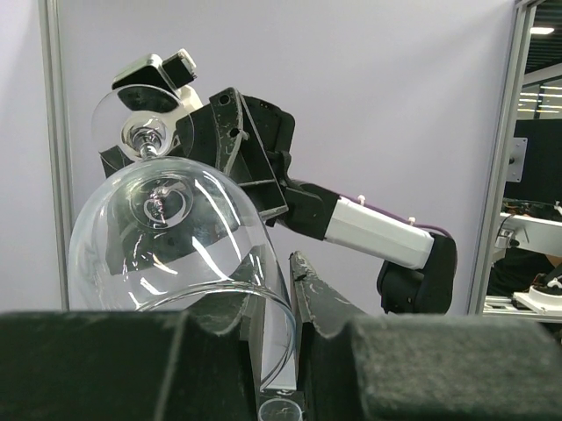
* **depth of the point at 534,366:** 0.031 meters
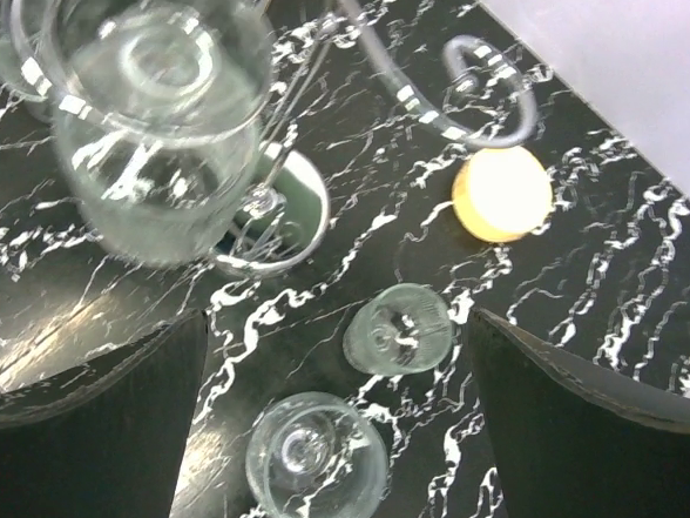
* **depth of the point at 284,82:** 0.522 meters
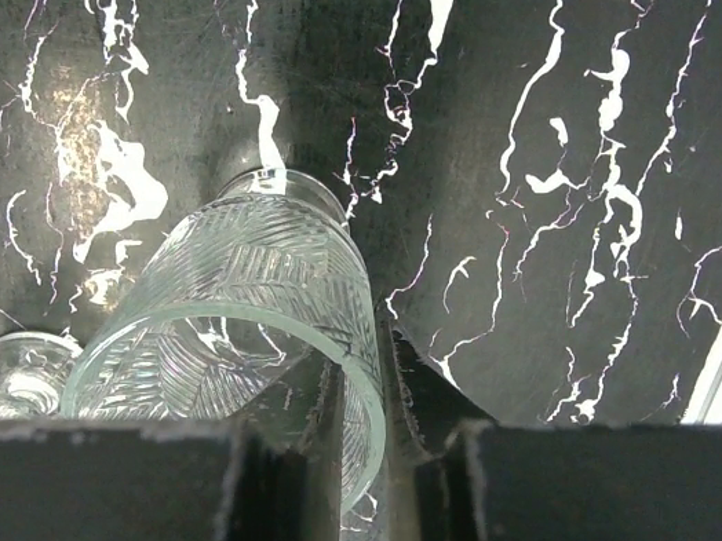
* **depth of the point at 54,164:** 0.203 meters
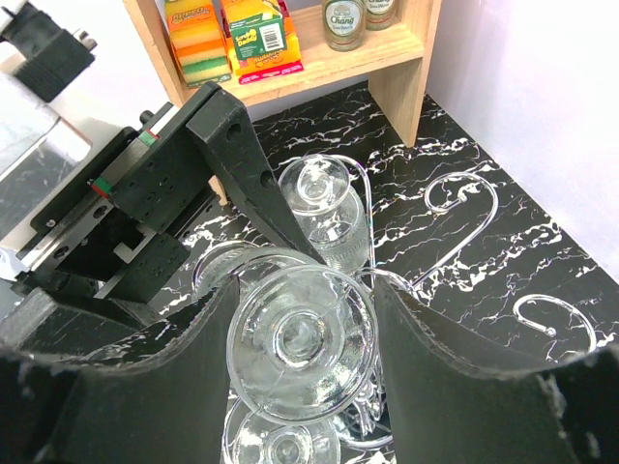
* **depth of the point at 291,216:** 0.191 meters
